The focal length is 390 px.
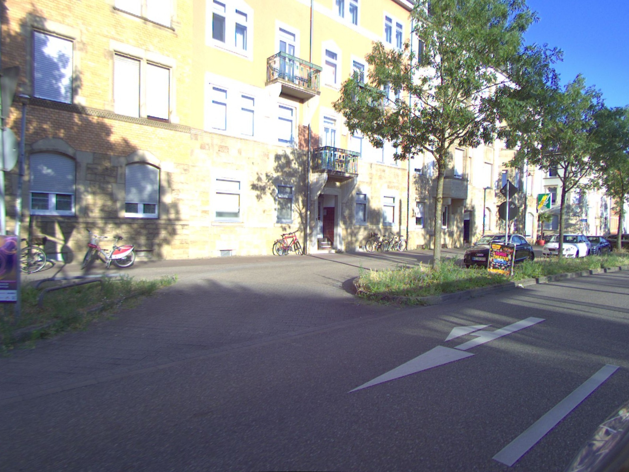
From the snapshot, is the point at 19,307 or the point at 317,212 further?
the point at 317,212

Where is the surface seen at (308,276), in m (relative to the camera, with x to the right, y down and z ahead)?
(-0.19, 1.15, 11.59)

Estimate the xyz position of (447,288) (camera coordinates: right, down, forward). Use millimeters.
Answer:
(3018, 1139, 9018)

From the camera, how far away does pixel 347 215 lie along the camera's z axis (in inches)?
853

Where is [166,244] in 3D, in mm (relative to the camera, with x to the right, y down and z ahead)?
(-5628, 299, 14598)

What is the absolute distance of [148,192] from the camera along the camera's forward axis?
14356 mm

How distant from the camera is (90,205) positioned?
12.8m

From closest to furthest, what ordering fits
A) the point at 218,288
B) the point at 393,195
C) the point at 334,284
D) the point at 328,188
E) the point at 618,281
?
the point at 218,288 → the point at 334,284 → the point at 618,281 → the point at 328,188 → the point at 393,195

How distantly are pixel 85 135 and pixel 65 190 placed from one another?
189cm

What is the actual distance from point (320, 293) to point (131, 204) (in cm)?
884

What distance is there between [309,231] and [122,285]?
1224cm

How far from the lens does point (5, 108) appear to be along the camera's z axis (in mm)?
5206

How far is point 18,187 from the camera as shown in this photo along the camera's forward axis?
37.6 feet

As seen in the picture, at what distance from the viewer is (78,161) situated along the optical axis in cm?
1254

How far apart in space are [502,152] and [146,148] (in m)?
31.1

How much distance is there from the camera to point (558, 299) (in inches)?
343

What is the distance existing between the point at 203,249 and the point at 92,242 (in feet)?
16.2

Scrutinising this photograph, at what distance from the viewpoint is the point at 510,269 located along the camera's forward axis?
11.9m

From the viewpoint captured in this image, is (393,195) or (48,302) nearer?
(48,302)

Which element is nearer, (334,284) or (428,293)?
(428,293)

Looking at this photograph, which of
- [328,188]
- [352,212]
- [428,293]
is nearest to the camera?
[428,293]

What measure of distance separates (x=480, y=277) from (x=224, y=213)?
10.4m

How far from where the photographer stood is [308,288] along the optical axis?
31.2 feet
